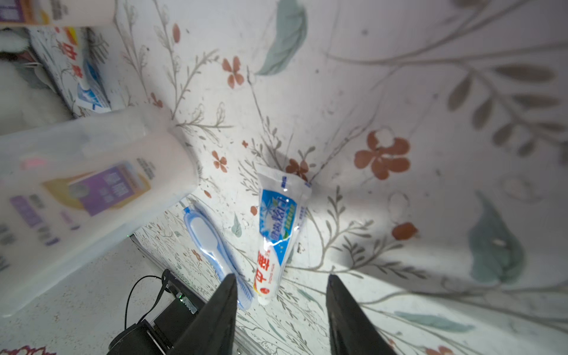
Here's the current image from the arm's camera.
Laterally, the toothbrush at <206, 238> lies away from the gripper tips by 7 cm to the left.
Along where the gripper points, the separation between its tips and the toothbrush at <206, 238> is 7 cm.
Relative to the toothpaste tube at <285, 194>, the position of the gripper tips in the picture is lower.
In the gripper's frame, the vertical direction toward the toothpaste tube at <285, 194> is up.
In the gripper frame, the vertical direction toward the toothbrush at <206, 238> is down.
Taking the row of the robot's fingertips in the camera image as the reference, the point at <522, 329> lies below it.
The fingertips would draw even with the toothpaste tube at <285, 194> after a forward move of 2 cm.
